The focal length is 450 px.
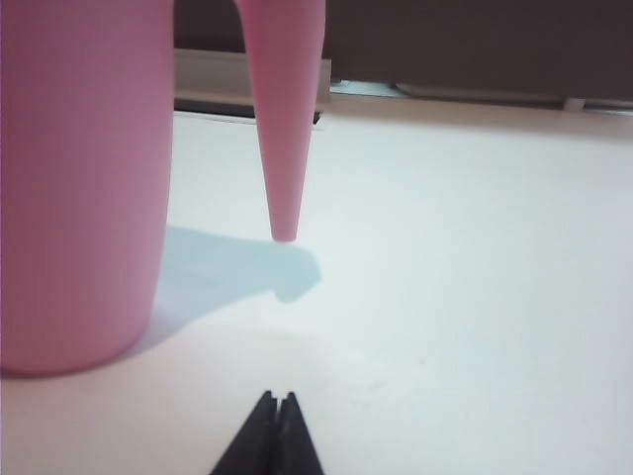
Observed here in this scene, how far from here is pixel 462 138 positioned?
1.684ft

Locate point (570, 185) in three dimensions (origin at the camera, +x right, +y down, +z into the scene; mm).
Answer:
(228, -46, 416)

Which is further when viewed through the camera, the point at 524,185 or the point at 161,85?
the point at 524,185

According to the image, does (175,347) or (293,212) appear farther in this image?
(175,347)

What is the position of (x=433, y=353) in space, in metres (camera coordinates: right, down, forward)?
(0.059, 0.062, 0.239)

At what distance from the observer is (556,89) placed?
58.7 centimetres

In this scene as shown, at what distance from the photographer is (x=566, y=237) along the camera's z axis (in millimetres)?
340

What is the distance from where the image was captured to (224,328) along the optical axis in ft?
0.82

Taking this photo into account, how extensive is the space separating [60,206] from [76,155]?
0.02 m

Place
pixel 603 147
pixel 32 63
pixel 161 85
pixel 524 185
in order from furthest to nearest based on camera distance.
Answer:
pixel 603 147 > pixel 524 185 > pixel 161 85 > pixel 32 63

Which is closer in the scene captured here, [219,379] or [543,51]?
[219,379]

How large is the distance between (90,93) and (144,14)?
34mm

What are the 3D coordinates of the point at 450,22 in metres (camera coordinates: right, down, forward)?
(0.160, -0.266, 0.562)

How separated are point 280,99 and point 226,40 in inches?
20.28

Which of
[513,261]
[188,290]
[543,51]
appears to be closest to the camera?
[188,290]

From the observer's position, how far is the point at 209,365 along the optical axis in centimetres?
22.9

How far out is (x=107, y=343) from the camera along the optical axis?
0.727ft

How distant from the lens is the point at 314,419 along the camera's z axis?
204 millimetres

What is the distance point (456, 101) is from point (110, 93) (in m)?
0.56

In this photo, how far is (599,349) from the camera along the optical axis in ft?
0.81

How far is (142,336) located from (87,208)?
9.6 cm

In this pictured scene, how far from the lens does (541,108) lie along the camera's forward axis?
61.2cm

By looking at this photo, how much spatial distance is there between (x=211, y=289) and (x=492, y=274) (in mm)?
183
